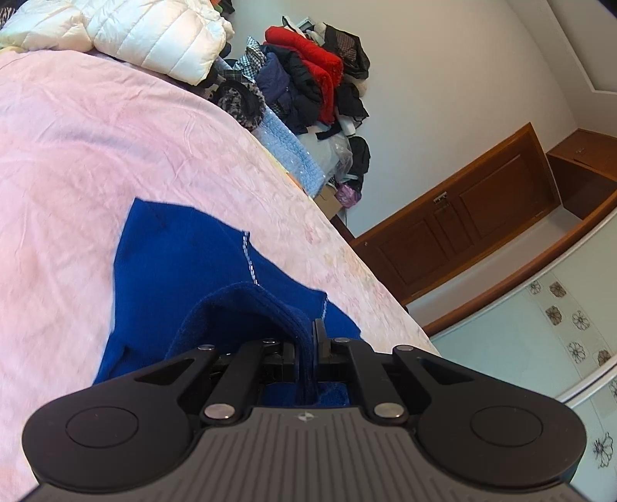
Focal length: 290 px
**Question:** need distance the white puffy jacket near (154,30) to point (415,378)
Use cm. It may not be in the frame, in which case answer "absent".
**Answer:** Around 58.6 cm.

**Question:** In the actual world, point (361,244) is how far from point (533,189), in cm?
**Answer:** Around 176.3 cm.

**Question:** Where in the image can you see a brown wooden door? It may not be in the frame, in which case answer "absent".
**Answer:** (462,228)

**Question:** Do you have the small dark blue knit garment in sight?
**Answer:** Yes.

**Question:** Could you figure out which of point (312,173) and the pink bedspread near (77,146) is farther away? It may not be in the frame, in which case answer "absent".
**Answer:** Point (312,173).

